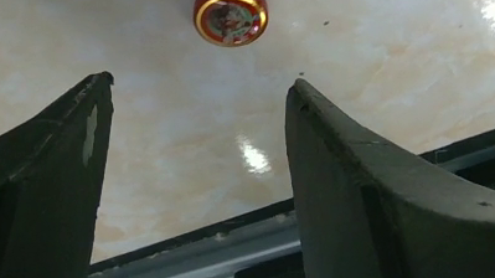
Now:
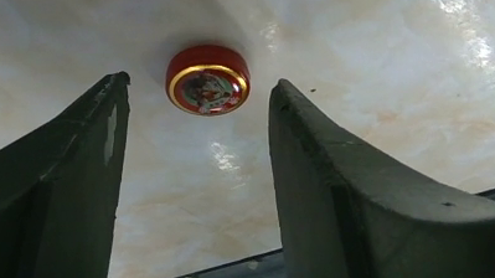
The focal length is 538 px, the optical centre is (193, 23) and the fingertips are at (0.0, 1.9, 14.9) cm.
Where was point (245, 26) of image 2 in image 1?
out of view
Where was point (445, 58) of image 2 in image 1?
out of view
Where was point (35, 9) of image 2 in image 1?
out of view
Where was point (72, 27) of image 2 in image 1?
out of view
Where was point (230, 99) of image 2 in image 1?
[250, 29]
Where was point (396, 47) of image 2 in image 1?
out of view
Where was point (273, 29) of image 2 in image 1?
out of view
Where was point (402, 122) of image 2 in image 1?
[411, 55]
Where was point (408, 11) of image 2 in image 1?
out of view
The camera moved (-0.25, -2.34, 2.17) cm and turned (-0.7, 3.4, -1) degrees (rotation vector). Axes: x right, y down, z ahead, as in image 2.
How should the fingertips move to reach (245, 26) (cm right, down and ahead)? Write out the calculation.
Match in image 1: out of view, so can't triangulate
Depth by eye ≈ 15.6 cm
Right of the camera = (x - centre x) * depth / focal length = (245 - 193) * 15.6 / 538 = 1.5 cm
Down from the camera = (y - centre y) * depth / focal length = (26 - 23) * 15.6 / 538 = 0.1 cm
From the fingertips = (right, down, depth) - fingertips = (1.5, 0.1, 15.6) - (0.0, 1.9, 14.9) = (1.5, -1.8, 0.7) cm
Between the fingers? no
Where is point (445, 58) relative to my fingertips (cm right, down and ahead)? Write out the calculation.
Match in image 1: out of view, so can't triangulate
Depth by eye ≈ 16.4 cm
Right of the camera = (x - centre x) * depth / focal length = (445 - 193) * 16.4 / 538 = 7.7 cm
Down from the camera = (y - centre y) * depth / focal length = (58 - 23) * 16.4 / 538 = 1.1 cm
From the fingertips = (right, down, depth) - fingertips = (7.7, 1.1, 16.4) - (0.0, 1.9, 14.9) = (7.7, -0.8, 1.5) cm
Between the fingers? no
